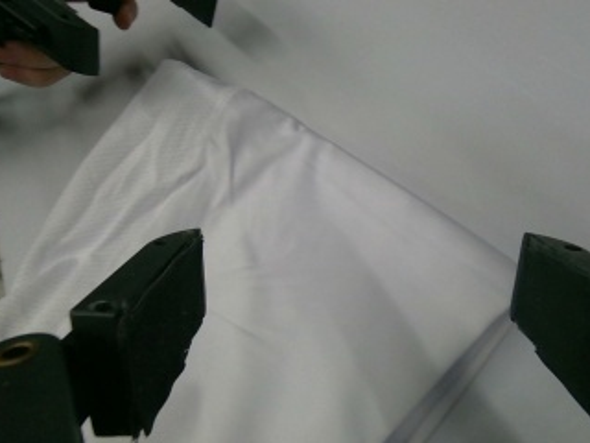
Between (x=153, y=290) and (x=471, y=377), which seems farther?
(x=471, y=377)

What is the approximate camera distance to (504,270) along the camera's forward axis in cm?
14.7

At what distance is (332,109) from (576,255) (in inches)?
6.20

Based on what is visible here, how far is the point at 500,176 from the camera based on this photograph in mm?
166

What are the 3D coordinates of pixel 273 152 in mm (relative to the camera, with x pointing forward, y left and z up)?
(214, 11, 37)

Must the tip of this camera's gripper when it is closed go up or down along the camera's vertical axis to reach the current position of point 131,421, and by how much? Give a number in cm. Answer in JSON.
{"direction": "down", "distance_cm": 2.7}

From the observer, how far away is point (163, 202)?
22.2 cm

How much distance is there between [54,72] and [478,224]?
272 mm

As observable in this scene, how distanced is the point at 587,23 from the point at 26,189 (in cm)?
34.3

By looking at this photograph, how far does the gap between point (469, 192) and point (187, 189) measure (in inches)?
5.65

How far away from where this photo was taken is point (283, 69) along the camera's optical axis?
0.24 metres

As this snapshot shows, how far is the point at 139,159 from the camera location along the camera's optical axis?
0.24 m

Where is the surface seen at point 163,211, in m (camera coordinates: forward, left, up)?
(0.220, 0.071, 0.005)

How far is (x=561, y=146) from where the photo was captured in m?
0.16

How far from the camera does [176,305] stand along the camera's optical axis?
0.270 ft

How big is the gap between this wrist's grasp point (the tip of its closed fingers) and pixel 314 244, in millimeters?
70

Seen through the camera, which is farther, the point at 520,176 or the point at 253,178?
the point at 253,178

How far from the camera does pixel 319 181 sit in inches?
7.71

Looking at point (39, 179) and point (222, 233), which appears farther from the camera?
point (39, 179)

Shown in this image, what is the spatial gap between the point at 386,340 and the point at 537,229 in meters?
0.07

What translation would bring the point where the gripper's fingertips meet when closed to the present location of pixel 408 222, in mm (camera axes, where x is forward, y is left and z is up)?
(58, -33, 6)

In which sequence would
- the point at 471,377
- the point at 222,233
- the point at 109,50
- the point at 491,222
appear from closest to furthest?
the point at 471,377 < the point at 491,222 < the point at 222,233 < the point at 109,50

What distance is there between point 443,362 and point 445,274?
34 millimetres

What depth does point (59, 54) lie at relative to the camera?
0.17 metres

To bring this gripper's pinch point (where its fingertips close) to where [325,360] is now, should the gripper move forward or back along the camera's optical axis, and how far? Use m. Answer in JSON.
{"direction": "forward", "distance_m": 0.043}

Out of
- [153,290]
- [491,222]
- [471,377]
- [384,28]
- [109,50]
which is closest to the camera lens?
[153,290]

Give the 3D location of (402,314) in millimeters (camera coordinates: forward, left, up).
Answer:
(153, -42, -36)
